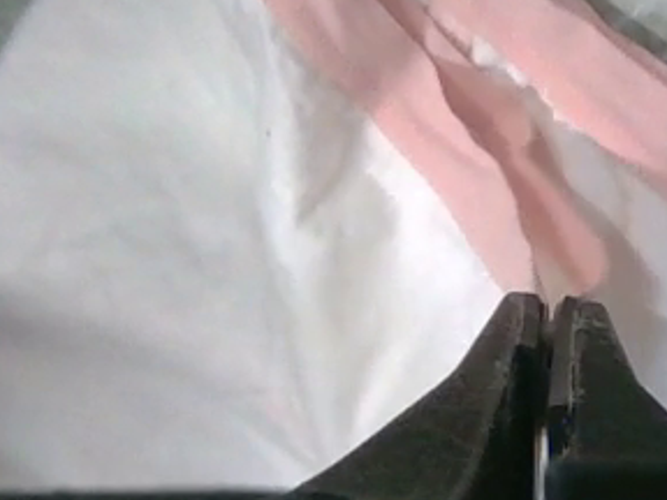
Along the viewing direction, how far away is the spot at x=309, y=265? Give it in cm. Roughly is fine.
It's roughly 20 cm from the lens.
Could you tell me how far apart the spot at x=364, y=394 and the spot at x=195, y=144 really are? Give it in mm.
Straight line: 60 mm.
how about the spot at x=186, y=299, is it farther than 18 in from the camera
no
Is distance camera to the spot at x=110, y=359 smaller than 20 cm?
no
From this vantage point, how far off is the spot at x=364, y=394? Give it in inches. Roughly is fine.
It's roughly 8 in from the lens.
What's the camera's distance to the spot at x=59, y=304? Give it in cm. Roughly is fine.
Depth: 24 cm.
